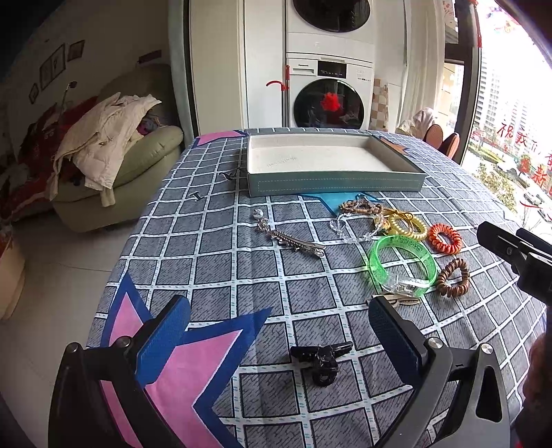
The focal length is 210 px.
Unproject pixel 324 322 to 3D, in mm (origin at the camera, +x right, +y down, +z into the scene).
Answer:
(37, 68, 156)

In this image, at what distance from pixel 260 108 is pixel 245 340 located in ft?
4.879

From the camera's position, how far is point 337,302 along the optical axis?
0.557 feet

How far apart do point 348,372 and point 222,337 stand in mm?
99

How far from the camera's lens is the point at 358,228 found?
24.0cm

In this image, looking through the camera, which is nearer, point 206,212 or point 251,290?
point 251,290

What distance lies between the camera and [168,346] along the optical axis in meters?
0.076

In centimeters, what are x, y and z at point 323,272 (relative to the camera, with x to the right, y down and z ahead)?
(4.2, 3.4, 19.5)

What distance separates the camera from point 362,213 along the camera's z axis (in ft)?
0.849

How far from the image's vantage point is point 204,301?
0.176 meters

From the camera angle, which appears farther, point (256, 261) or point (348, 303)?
point (256, 261)

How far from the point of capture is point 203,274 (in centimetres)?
19.7

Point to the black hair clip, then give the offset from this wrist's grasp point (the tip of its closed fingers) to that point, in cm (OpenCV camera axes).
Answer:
[323,360], offset (2.9, 4.6, -1.2)

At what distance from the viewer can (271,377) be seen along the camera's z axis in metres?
0.125

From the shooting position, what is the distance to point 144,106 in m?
0.848

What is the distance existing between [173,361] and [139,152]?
3.321 ft

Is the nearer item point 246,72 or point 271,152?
point 271,152

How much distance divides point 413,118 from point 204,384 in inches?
58.34
